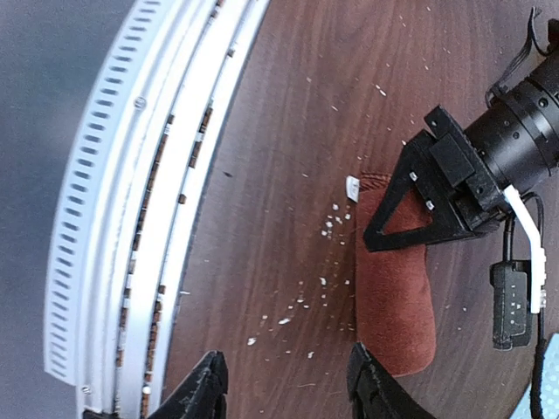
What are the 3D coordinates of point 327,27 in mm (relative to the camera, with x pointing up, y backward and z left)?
(171, -243, -42)

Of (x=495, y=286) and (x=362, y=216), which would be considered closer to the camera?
(x=495, y=286)

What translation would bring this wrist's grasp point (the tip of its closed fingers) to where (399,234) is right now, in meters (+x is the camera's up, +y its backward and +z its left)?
(0.037, -0.090, -0.073)

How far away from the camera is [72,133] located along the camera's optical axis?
21.3cm

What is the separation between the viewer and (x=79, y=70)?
0.701 ft

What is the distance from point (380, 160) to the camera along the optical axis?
0.805 feet

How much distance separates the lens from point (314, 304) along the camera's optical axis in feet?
0.778

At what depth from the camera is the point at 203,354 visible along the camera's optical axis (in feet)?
0.741

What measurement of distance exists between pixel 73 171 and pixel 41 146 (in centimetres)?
5.0

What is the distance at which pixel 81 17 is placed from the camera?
0.700ft

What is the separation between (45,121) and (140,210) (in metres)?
0.138

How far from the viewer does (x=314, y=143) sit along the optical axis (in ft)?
0.785

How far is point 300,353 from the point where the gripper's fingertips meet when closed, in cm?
16.0

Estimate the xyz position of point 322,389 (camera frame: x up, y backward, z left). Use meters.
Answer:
(-0.168, -0.237, -0.036)

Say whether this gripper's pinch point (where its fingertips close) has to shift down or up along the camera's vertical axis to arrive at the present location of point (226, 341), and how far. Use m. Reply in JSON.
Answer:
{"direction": "down", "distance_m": 0.058}

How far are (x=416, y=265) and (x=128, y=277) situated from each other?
0.735ft

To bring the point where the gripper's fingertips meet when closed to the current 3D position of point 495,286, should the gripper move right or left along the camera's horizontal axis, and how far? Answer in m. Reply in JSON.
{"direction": "right", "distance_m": 0.116}

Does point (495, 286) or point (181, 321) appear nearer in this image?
point (495, 286)

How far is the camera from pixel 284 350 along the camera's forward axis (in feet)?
0.767

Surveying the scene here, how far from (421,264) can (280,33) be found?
22.7 cm

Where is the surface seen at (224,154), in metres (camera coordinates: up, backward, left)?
(0.042, -0.231, 0.048)

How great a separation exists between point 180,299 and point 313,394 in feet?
0.488

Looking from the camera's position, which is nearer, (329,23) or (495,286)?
(495,286)

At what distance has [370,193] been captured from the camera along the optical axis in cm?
22.6

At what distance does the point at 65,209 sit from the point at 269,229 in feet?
0.601
